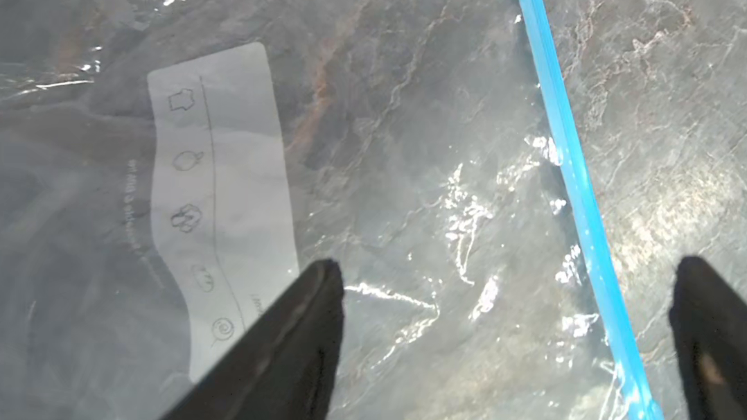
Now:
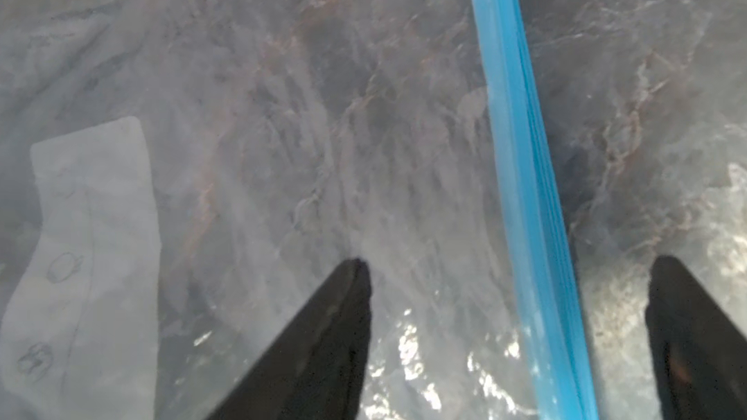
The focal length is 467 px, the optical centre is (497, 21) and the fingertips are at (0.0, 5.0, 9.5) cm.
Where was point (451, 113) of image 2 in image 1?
[495, 25]
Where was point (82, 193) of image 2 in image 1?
[214, 95]
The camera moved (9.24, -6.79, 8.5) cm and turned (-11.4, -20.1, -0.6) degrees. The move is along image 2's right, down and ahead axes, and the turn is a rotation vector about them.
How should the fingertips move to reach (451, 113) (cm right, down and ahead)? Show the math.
Match in image 1: (495, 25)
Lens distortion: small
With the camera's turn undone = (495, 25) rotated by (11.4, 20.1, 0.6) degrees = (668, -72)
Shift in x = 668 - 451 = 217 px
Pixels from centre = 668 - 497 = 171 px
Depth = (focal length * move right - pixels from centre * move ahead) / shift = (467 * 9.24 - 171 * 8.5) / 217 = (4315.08 - 1453.5) / 217 = 2861.58 / 217 = 13.2 cm
Right of the camera ~ -1.3 cm
Down from the camera ~ 2.4 cm
From the fingertips = (right, down, depth) - fingertips = (-1.3, 2.4, 13.2) - (0.0, 5.0, 9.5) = (-1.3, -2.6, 3.7) cm
Would closing now pinch that exact spot? no
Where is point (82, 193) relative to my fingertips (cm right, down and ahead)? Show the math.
Match in image 1: (214, 95)
Lens distortion: small
With the camera's turn undone = (214, 95) rotated by (11.4, 20.1, 0.6) degrees = (407, -5)
Shift in x = 407 - 82 = 325 px
Pixels from centre = 407 - 497 = -90 px
Depth = (focal length * move right - pixels from centre * move ahead) / shift = (467 * 9.24 - (-90) * 8.5) / 325 = (4315.08 - (-765)) / 325 = 5080.08 / 325 = 15.6 cm
Right of the camera ~ -13.9 cm
Down from the camera ~ 5.4 cm
From the fingertips = (right, down, depth) - fingertips = (-13.9, 5.4, 15.6) - (0.0, 5.0, 9.5) = (-13.9, 0.4, 6.1) cm
Would closing now pinch that exact spot? no
